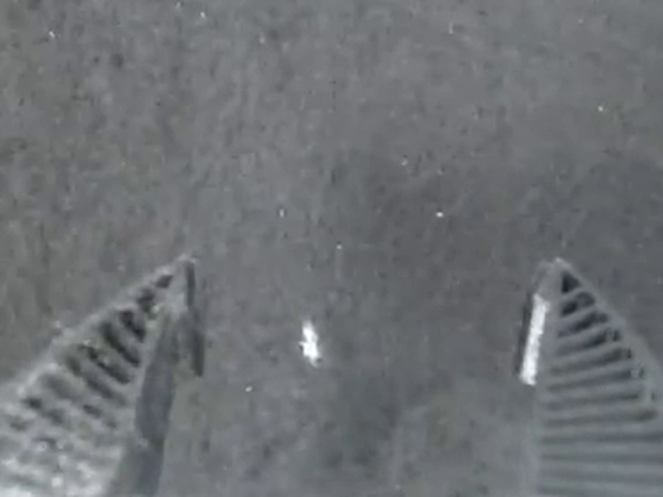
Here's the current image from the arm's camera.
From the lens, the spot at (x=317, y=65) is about 6.3 inches away.
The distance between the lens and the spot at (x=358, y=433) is 6.3 inches.
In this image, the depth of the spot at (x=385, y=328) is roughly 6.3 inches.
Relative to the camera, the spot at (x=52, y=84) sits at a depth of 6.4 inches.
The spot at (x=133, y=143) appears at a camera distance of 6.4 inches.
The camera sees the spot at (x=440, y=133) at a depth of 6.2 inches.
